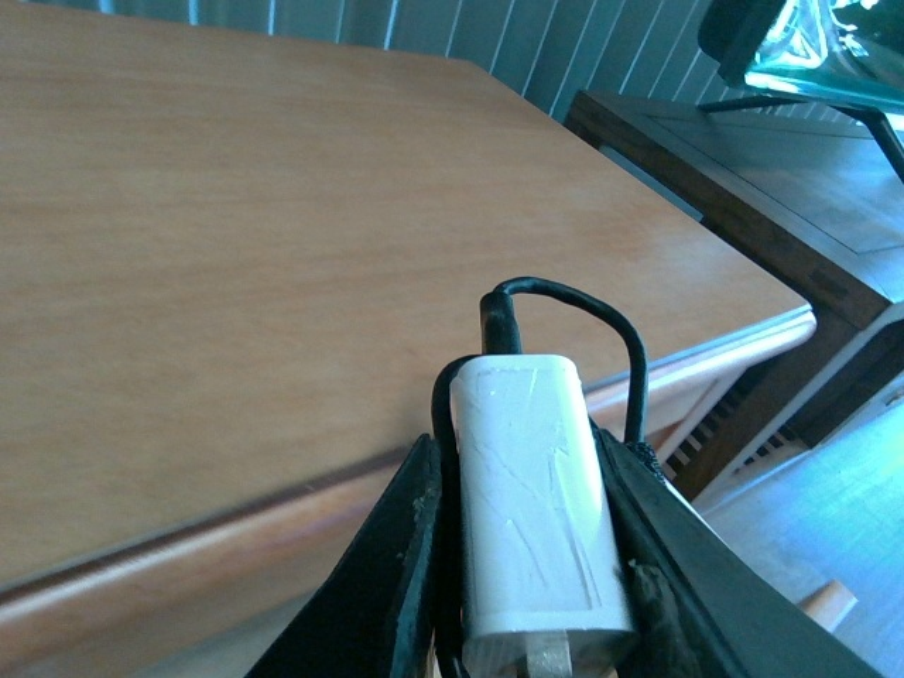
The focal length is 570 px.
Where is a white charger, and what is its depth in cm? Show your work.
Position in the image: (536, 510)
Endpoints: (462, 520), (609, 513)
Span in the image = sqrt((609 - 462)^2 + (520 - 513)^2) = 147 px
Physical span: about 2.0 cm
Distance from the camera = focal length * physical span / span in the image = 570 * 2.0 / 147 = 7.8 cm
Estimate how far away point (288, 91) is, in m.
0.395
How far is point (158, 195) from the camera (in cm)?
24.9
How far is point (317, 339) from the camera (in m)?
0.209
